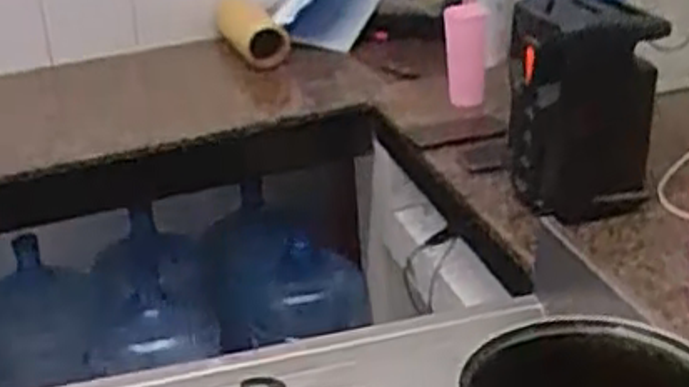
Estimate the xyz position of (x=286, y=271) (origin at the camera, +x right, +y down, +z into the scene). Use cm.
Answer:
(-13.2, 17.6, 228.9)

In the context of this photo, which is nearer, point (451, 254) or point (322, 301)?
point (451, 254)

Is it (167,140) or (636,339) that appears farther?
(167,140)

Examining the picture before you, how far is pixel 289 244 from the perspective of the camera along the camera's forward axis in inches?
87.73

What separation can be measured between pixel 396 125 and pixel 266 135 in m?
0.257

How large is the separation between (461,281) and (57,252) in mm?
984

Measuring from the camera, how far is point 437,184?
177.0 cm

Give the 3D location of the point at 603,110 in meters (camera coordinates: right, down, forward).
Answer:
(0.361, -0.115, 1.426)

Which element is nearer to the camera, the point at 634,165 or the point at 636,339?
the point at 636,339

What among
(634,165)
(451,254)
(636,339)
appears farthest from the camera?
(451,254)

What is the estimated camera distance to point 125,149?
1910 millimetres

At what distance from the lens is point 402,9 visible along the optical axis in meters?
2.180

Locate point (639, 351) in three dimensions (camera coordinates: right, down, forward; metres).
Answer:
(0.281, 0.150, 0.974)

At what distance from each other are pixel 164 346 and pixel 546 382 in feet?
4.177

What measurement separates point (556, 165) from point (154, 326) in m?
1.009

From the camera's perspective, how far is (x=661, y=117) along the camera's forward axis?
1.909 m

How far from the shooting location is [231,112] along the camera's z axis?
1992 millimetres

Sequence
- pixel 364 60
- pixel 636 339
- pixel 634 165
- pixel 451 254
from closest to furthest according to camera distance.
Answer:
pixel 636 339 → pixel 634 165 → pixel 451 254 → pixel 364 60

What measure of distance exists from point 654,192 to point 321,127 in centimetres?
74.2

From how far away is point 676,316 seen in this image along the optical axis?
1205mm

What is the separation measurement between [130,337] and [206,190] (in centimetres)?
35.8

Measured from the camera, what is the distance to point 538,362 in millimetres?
1002

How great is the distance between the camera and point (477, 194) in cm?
157.4
